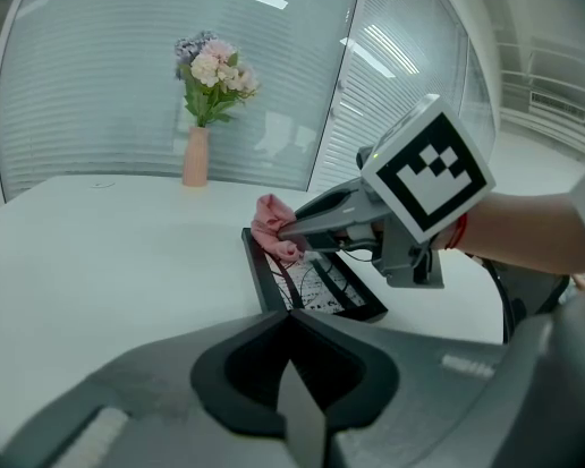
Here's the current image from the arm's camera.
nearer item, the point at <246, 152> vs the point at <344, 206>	The point at <344, 206>.
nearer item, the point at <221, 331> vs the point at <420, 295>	The point at <221, 331>.
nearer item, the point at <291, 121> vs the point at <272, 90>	The point at <272, 90>.
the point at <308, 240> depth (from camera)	166 mm.
